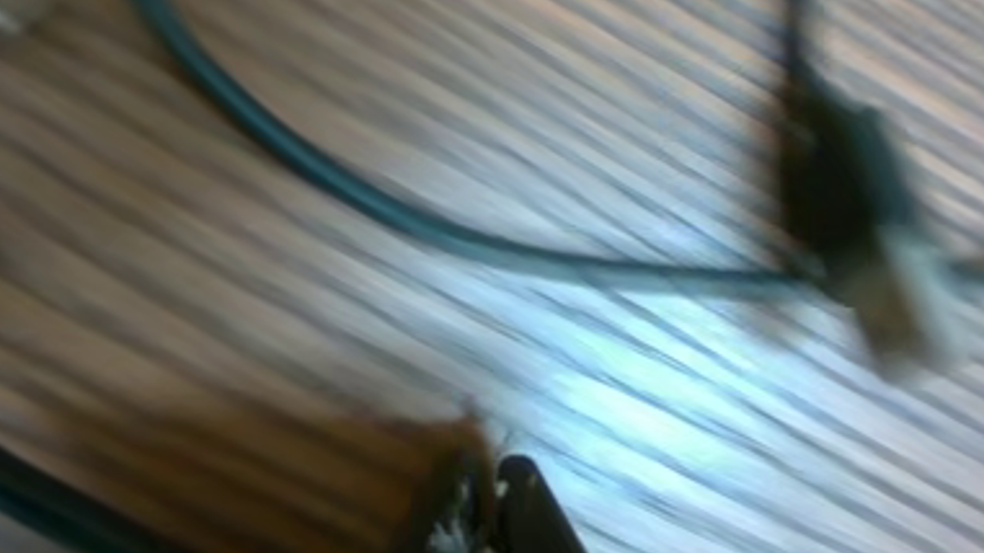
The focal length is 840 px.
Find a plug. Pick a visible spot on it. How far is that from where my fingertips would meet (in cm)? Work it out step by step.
Where the fingertips would meet: at (487, 492), depth: about 9.5 cm
Plug: at (858, 228), depth: about 10.2 cm
Ahead = object depth - fingertip depth = 10.2 - 9.5 = 0.7 cm
Right of the fingertips: about 4.5 cm
Down from the fingertips: about -3.0 cm
Distance = sqrt(ahead^2 + right^2 + down^2) = sqrt(0.7^2 + 4.5^2 + (-3.0)^2) = 5.5 cm
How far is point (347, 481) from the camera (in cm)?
9.6
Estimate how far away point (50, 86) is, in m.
0.092
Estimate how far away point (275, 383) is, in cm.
9.5
